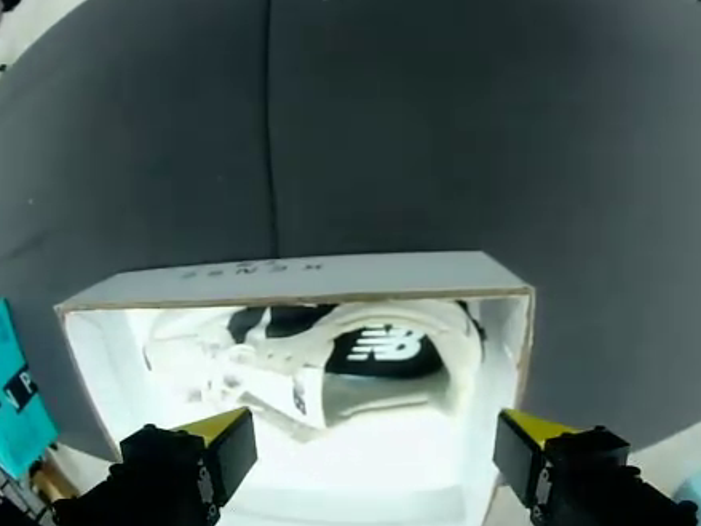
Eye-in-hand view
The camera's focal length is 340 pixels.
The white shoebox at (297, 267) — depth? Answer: The camera is separated from the white shoebox at (297, 267) by 248 millimeters.
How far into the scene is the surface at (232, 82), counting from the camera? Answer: The camera depth at the surface at (232, 82) is 256 millimeters.
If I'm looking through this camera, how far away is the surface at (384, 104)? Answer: From where the picture was taken, the surface at (384, 104) is about 250 millimeters away.
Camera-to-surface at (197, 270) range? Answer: Measured from the camera, the surface at (197, 270) is 270 millimeters away.
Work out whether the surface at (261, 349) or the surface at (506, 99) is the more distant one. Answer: Of the two, the surface at (261, 349) and the surface at (506, 99), the farther is the surface at (506, 99).
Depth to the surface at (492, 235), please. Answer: The camera sees the surface at (492, 235) at a depth of 264 millimeters.
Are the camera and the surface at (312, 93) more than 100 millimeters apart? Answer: yep
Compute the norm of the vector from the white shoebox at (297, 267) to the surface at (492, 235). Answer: The 3D distance between the white shoebox at (297, 267) and the surface at (492, 235) comes to 160 millimeters.
